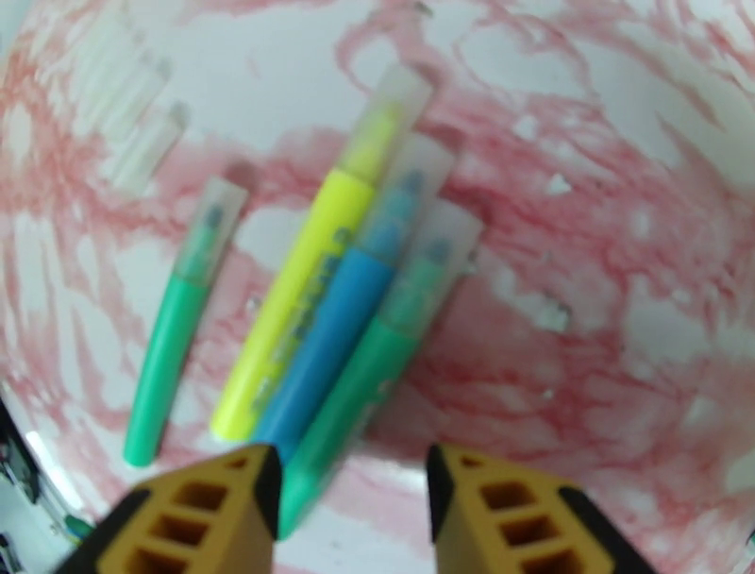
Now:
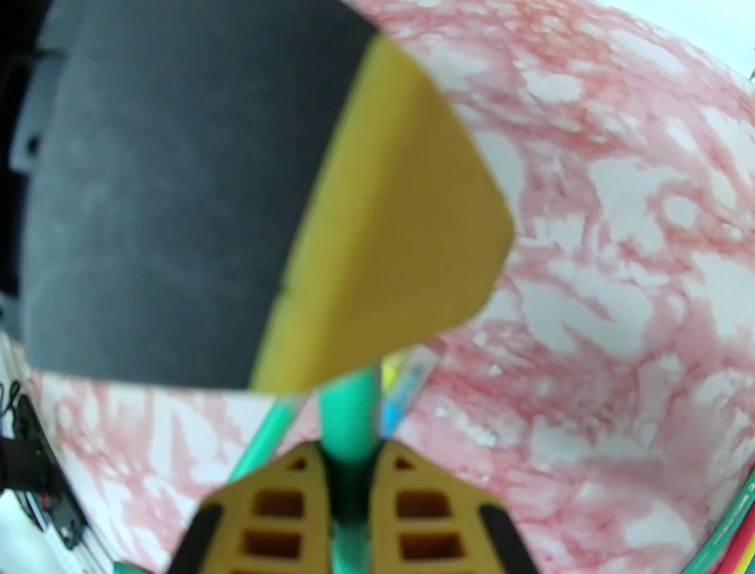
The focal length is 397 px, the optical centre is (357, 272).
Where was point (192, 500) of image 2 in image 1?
[112, 433]
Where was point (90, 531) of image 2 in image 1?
[42, 480]
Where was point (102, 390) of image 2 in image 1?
[15, 297]
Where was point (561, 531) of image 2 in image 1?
[654, 478]
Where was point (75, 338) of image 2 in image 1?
out of view
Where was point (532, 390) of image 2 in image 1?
[625, 226]
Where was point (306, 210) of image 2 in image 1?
out of view
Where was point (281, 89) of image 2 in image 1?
out of view
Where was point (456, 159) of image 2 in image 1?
out of view
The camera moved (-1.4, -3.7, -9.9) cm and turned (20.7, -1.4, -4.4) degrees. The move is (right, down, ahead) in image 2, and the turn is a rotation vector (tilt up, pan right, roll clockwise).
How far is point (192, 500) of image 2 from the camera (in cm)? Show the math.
Match in image 1: (112, 433)
Lens distortion: too large to triangulate
Depth: about 22.2 cm
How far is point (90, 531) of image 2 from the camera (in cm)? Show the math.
Match in image 1: (42, 480)
Lens distortion: too large to triangulate
Depth: about 23.7 cm
